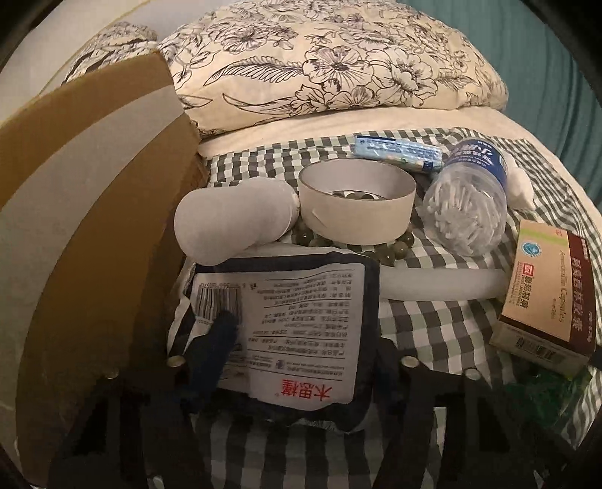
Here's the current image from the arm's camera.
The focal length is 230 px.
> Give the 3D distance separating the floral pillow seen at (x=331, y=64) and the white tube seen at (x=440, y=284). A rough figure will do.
309 mm
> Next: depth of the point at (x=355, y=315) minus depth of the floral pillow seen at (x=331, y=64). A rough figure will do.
-149 mm
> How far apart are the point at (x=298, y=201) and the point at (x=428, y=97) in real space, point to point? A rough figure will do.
347 mm
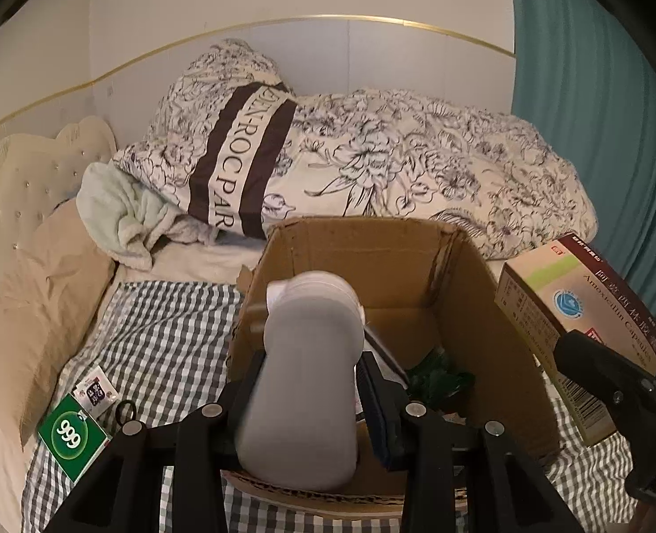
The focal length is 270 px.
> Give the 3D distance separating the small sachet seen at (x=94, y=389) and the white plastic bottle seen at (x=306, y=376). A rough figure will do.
385 mm
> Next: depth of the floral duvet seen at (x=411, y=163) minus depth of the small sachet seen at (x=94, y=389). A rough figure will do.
192 mm
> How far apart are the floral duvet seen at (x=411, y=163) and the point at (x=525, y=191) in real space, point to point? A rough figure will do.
299 mm
